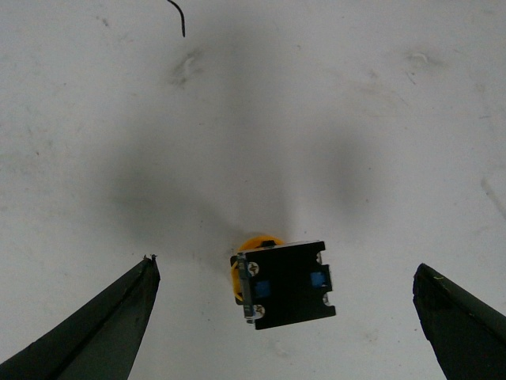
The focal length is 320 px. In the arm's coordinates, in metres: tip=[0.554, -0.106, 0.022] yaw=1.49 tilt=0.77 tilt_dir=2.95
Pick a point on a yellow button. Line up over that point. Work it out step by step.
Yellow button: pixel (284, 284)
Where the gripper would land: (269, 262)
Gap right in the picture ≈ 0.006 m
Gap up in the picture ≈ -0.009 m
Picture right, in the arm's axes = (cos(yaw), sin(yaw)) = (cos(1.49), sin(1.49)) = (0.081, 0.997)
Picture up, in the arm's axes = (-sin(yaw), cos(yaw)) = (-0.997, 0.081)
Move = gap right × picture right + gap up × picture up = 0.006 × (0.081, 0.997) + (-0.009) × (-0.997, 0.081) = (0.009, 0.005) m
Target = tip + move = (0.554, -0.106) + (0.009, 0.005) = (0.563, -0.101) m
Distance to move = √(0.009² + 0.005²) = 0.010 m
Lined up already (within 0.02 m)? 0.010 < 0.02, so yes
